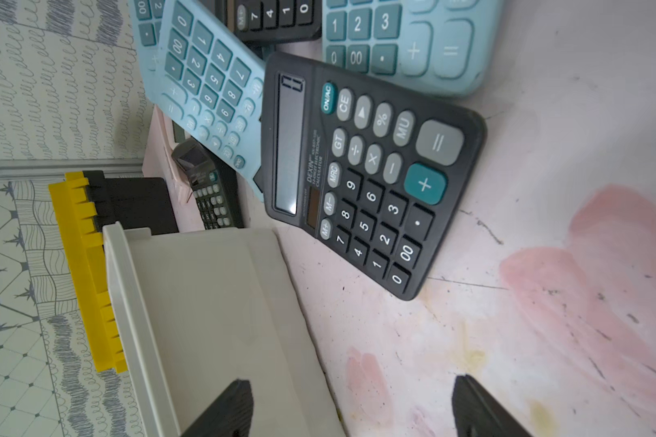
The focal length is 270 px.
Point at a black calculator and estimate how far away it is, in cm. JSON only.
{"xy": [370, 150], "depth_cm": 16.5}
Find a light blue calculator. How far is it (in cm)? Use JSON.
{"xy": [422, 44], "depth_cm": 14.6}
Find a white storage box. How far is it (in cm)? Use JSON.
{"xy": [211, 319], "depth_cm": 24.1}
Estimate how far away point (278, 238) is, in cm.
31.6
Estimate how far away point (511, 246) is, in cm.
14.7
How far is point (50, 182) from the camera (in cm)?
67.3
